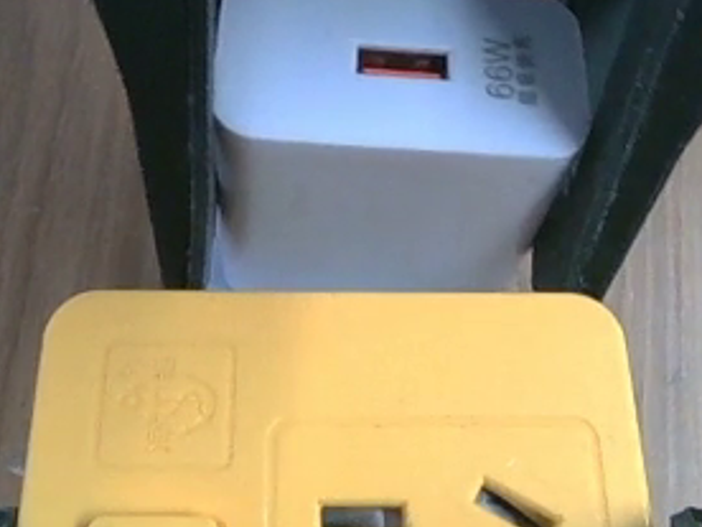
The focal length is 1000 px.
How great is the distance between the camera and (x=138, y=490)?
92 millimetres

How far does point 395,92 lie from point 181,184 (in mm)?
30

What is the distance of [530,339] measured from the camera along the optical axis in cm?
10.1

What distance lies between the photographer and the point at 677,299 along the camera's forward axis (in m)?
0.215

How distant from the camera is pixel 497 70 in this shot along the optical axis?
13.4cm

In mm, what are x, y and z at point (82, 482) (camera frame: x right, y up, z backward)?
(-25, -20, -92)

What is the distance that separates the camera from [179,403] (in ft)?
0.314

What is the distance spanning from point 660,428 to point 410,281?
7.7 centimetres

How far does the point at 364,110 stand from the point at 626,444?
5.5 centimetres

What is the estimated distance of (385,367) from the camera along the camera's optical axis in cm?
9.8

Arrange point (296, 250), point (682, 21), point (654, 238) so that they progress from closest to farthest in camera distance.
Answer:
point (682, 21), point (296, 250), point (654, 238)

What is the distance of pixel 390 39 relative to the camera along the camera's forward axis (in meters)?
0.135

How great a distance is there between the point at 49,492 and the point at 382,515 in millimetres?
31

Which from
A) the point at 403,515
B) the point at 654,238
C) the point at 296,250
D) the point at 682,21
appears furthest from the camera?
the point at 654,238

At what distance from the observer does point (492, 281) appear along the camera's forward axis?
157mm

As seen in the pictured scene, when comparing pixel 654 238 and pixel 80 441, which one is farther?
pixel 654 238

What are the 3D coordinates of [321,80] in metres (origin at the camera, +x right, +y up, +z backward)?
(-0.004, 0.024, -0.131)

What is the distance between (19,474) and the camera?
192 mm

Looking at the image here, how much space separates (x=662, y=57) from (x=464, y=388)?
4.8 cm

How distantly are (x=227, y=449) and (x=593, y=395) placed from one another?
0.036 meters

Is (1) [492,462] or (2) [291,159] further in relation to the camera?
(2) [291,159]

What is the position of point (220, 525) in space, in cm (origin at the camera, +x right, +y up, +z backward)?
(-1.2, -2.4, -9.1)
